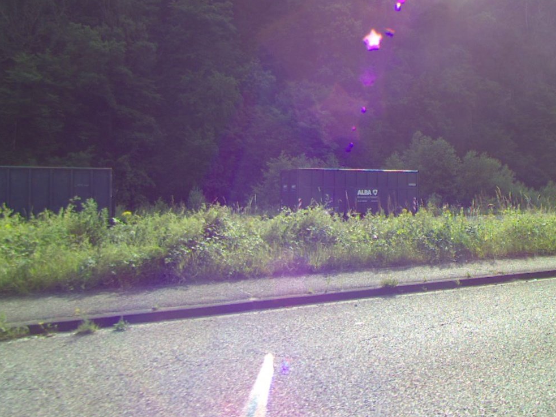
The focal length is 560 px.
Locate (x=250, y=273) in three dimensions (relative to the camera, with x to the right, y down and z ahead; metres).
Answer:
(-0.34, 0.81, 7.42)

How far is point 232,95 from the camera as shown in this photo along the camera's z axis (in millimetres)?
79130

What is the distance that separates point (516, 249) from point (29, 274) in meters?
7.75

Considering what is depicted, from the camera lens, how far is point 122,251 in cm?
733

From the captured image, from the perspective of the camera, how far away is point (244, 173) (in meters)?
78.8

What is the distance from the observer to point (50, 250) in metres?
7.31

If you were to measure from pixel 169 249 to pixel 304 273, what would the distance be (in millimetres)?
1784

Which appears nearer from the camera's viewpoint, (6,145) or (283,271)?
(283,271)

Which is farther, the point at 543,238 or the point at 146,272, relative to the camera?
the point at 543,238

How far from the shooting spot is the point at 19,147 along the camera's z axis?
71.4 meters

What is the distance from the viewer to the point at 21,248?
771 cm

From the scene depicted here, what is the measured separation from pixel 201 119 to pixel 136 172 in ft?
37.6

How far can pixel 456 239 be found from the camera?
960cm

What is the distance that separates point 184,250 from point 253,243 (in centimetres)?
110

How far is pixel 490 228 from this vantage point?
10.4m

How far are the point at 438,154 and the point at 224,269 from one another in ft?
132

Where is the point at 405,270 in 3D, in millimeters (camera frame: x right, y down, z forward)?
(1810, 832, 7754)

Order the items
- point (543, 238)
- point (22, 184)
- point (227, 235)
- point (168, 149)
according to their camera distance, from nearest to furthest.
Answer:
point (227, 235)
point (543, 238)
point (22, 184)
point (168, 149)

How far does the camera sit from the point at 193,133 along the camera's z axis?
7579 centimetres

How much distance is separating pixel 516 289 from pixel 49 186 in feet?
67.9

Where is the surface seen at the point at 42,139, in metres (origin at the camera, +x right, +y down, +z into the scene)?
(-28.85, -8.35, 72.18)

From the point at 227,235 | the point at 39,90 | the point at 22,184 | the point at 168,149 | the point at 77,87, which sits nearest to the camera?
the point at 227,235
